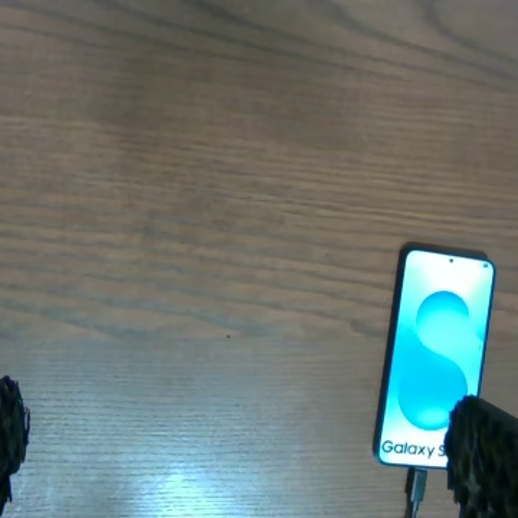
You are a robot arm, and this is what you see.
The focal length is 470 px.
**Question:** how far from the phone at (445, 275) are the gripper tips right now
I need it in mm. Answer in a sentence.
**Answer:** The phone at (445, 275) sits 292 millimeters from the gripper's fingertips.

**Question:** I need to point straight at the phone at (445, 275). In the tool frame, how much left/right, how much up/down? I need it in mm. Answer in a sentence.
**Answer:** The in-plane displacement from the gripper axis to the phone at (445, 275) amounts to 153 millimeters to the right and 89 millimeters down.

